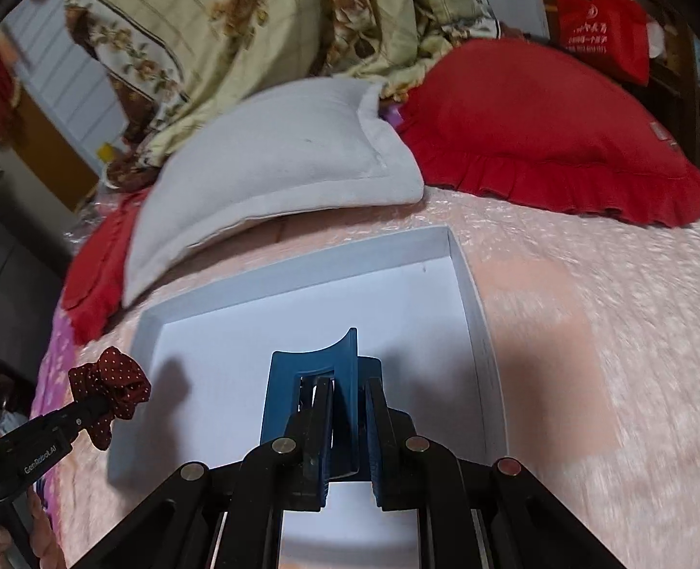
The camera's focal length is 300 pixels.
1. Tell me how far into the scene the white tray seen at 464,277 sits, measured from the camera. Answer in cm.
18.5
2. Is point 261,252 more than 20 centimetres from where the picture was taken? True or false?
true
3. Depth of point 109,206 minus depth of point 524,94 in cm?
45.9
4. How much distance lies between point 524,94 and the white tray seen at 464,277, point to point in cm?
21.2
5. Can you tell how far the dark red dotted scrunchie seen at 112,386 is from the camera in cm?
17.7
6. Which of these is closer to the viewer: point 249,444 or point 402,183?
point 249,444
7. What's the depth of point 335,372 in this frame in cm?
12.1
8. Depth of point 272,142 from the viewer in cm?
25.4
